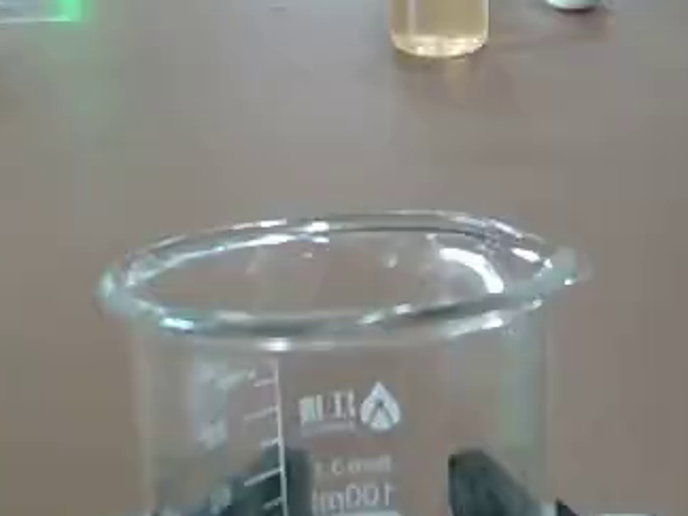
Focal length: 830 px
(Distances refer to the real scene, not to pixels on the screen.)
d(point (495, 94), point (421, 215))	188 mm.
point (58, 461) depth	230 mm.
larger camera distance point (495, 94) or point (436, 385)	Point (495, 94).
Euclidean distance point (449, 20) to point (58, 461)	403 mm.
Euclidean distance point (474, 266) to point (436, 385)	39 mm.
lens-to-point (474, 266) distance	132 mm.
point (449, 20) depth (from camera)	540 mm.
point (421, 215) z distance from camera	319 mm.
